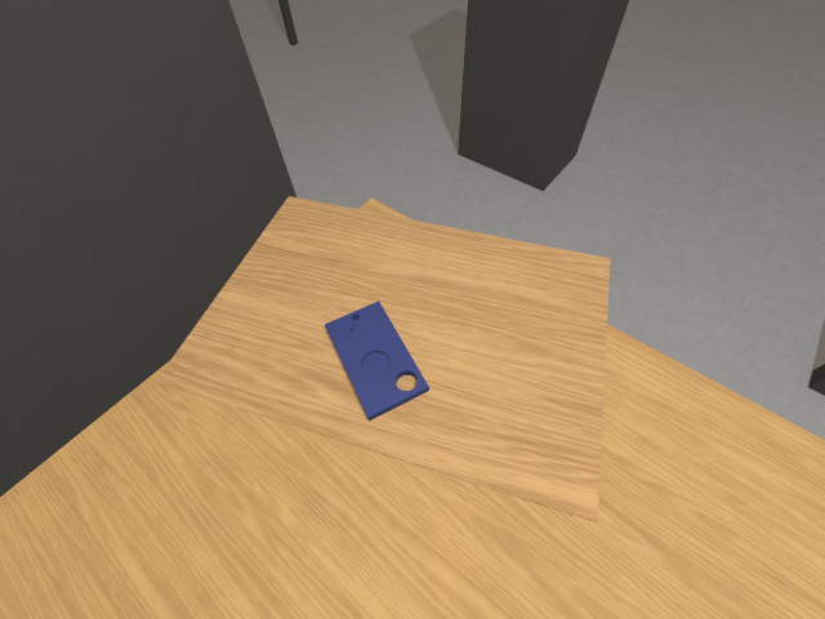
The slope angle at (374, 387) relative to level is 0°.
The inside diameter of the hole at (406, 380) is 0.029 metres.
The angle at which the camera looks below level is 56°.
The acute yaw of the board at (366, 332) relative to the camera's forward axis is 24°.
